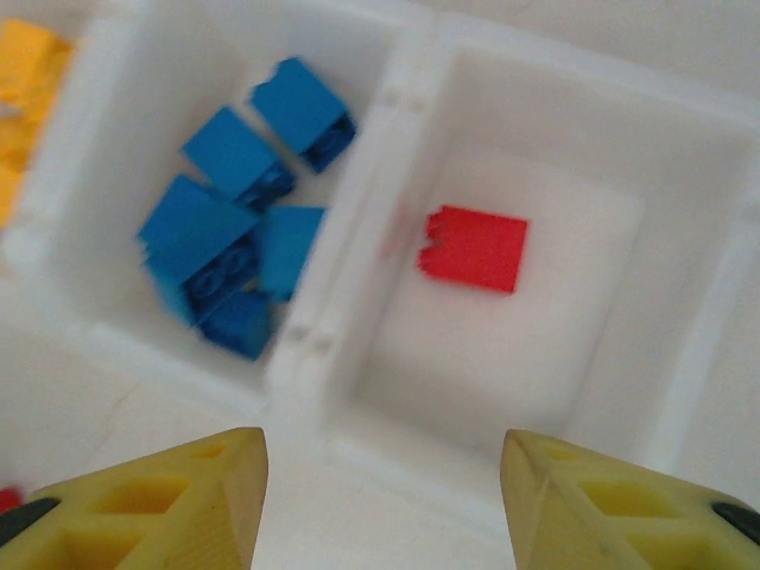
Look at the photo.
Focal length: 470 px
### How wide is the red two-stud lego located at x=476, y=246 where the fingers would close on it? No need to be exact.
4 cm

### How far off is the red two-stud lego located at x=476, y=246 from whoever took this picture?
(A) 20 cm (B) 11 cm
A

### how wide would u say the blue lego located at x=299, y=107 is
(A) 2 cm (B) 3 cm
B

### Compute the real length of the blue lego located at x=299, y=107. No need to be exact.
5 cm

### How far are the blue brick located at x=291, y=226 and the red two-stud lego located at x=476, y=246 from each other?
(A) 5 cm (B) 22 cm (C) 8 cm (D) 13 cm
C

